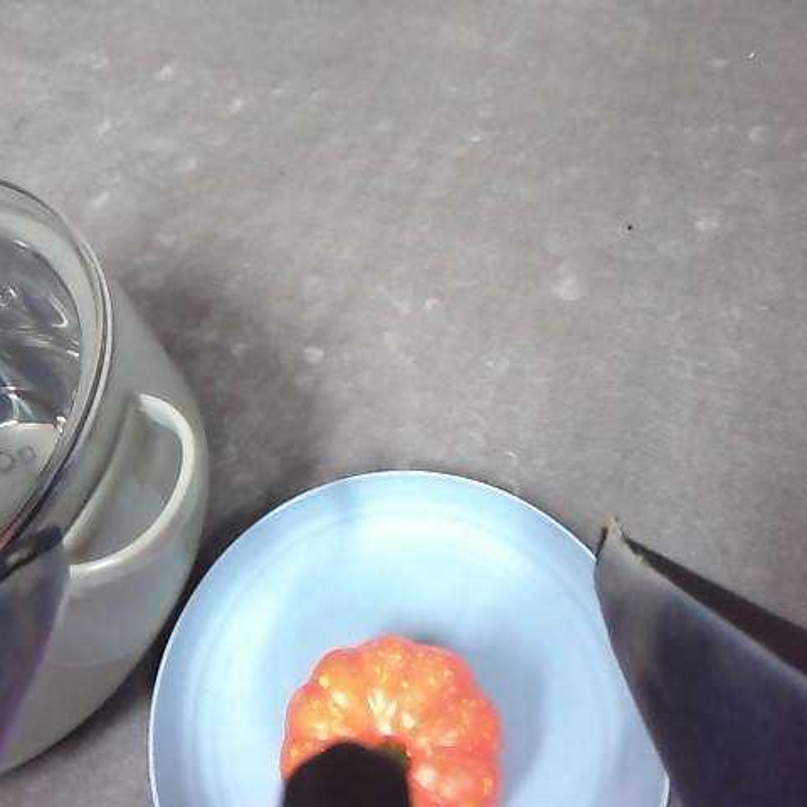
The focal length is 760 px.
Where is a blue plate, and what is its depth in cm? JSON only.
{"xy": [374, 553], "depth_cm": 35.2}
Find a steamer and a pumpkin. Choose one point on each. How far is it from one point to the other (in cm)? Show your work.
Steamer: pixel (128, 553), depth ≈ 24.1 cm
Pumpkin: pixel (397, 713), depth ≈ 26.1 cm
Difference in the image plane ≈ 10.5 cm
Depth difference = 26.1 - 24.1 = 2.0 cm
Distance = √(difference in the image plane² + depth difference²) = √(10.5² + 2.0²) = 10.7 cm
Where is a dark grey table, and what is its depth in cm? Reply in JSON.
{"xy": [488, 202], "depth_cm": 46.2}
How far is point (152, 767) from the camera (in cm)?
30.0
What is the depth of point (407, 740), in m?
0.26
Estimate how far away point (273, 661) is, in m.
0.33
